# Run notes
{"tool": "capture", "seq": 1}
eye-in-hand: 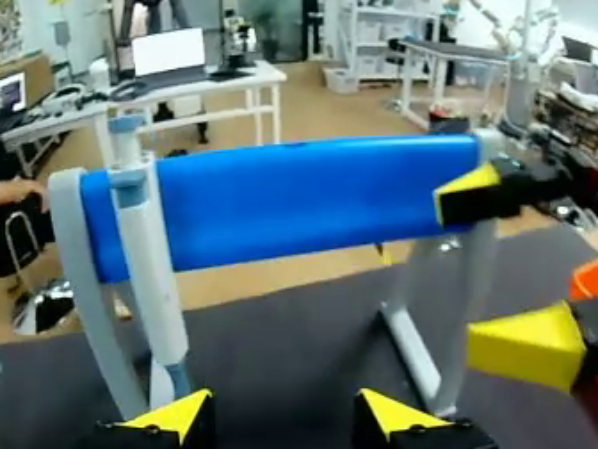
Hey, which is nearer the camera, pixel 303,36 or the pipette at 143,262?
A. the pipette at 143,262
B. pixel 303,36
A

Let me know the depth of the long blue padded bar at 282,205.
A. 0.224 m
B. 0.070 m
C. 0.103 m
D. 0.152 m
A

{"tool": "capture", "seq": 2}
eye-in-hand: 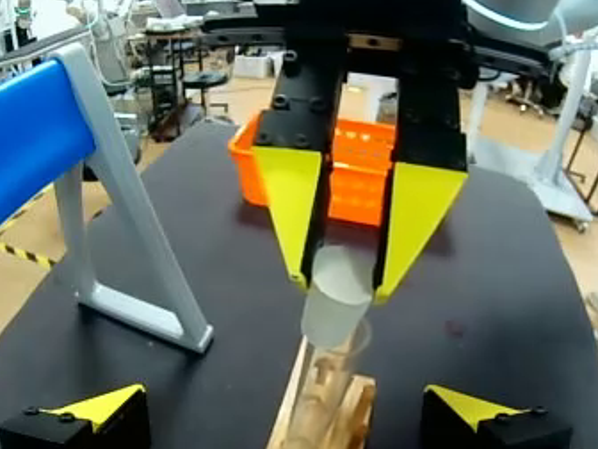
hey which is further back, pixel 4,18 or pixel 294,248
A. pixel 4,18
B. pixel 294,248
A

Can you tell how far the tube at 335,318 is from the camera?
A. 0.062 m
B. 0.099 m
B

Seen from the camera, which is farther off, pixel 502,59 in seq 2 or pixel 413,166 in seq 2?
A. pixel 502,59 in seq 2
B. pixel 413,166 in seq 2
A

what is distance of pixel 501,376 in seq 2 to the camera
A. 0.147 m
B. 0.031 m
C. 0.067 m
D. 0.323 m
D

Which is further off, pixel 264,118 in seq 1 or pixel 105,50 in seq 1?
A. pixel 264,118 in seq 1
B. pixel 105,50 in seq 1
B

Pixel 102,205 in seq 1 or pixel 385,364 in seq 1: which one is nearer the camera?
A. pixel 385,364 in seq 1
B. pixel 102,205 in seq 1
B

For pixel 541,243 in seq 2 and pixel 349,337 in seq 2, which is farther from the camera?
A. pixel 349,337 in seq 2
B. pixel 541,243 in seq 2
B

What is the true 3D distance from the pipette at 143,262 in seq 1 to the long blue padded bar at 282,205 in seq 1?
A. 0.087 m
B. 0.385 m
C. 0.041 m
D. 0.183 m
A

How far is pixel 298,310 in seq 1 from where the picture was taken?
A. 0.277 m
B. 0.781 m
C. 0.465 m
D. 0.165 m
C

